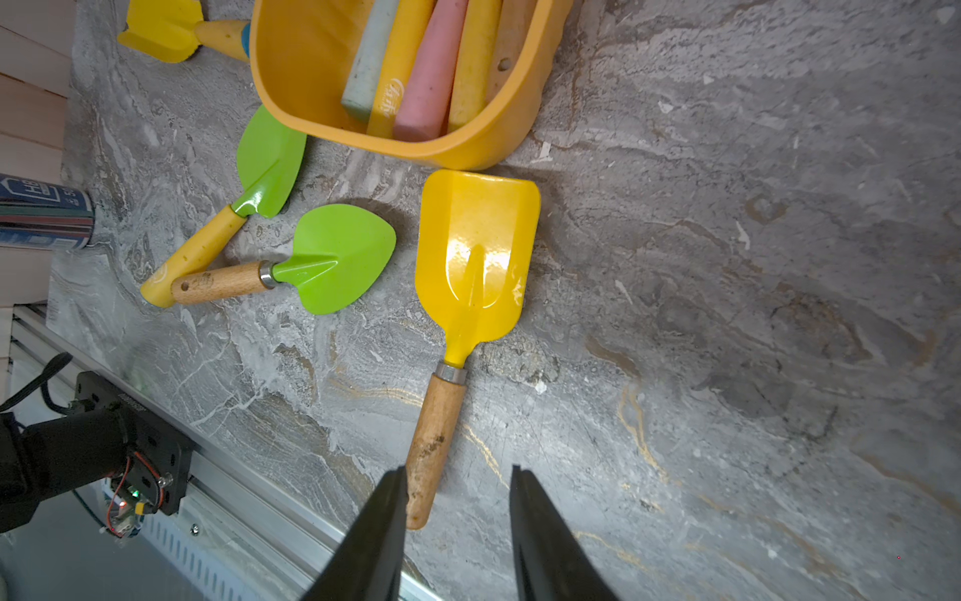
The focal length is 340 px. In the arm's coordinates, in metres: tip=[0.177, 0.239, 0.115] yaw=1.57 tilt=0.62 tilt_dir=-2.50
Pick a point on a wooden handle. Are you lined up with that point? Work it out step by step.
Wooden handle: pixel (445, 395)
Spot straight below the gripper: (536, 395)
Error right in the image ≈ -0.047 m
Error up in the image ≈ 0.000 m
Image right, in the arm's axes = (cos(yaw), sin(yaw)) = (cos(1.57), sin(1.57)) = (0.001, 1.000)
Image up, in the arm's axes = (-sin(yaw), cos(yaw)) = (-1.000, 0.001)
Move = error right × image right + error up × image up = -0.047 × (0.001, 1.000) + 0.000 × (-1.000, 0.001) = (0.000, -0.047) m
Target = tip + move = (0.177, 0.239) + (0.000, -0.047) = (0.177, 0.192) m
Distance to move = √(0.000² + (-0.047)²) = 0.047 m
Lined up (within 0.02 m)? 0.047 ≥ 0.02, so no
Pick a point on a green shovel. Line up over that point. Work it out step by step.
Green shovel: pixel (345, 241)
Spot straight below the gripper: (536, 395)
Error right in the image ≈ -0.131 m
Error up in the image ≈ 0.089 m
Image right, in the arm's axes = (cos(yaw), sin(yaw)) = (cos(1.57), sin(1.57)) = (0.001, 1.000)
Image up, in the arm's axes = (-sin(yaw), cos(yaw)) = (-1.000, 0.001)
Move = error right × image right + error up × image up = -0.131 × (0.001, 1.000) + 0.089 × (-1.000, 0.001) = (-0.089, -0.131) m
Target = tip + move = (0.177, 0.239) + (-0.089, -0.131) = (0.088, 0.108) m
Distance to move = √((-0.089)² + (-0.131)²) = 0.158 m
Lined up to begin with (within 0.02 m)? 0.158 ≥ 0.02, so no
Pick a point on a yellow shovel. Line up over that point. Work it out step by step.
Yellow shovel: pixel (478, 211)
Spot straight below the gripper: (536, 395)
Error right in the image ≈ -0.028 m
Error up in the image ≈ 0.097 m
Image right, in the arm's axes = (cos(yaw), sin(yaw)) = (cos(1.57), sin(1.57)) = (0.001, 1.000)
Image up, in the arm's axes = (-sin(yaw), cos(yaw)) = (-1.000, 0.001)
Move = error right × image right + error up × image up = -0.028 × (0.001, 1.000) + 0.097 × (-1.000, 0.001) = (-0.097, -0.028) m
Target = tip + move = (0.177, 0.239) + (-0.097, -0.028) = (0.080, 0.211) m
Distance to move = √((-0.097)² + (-0.028)²) = 0.101 m
Lined up to begin with (within 0.02 m)? 0.101 ≥ 0.02, so no
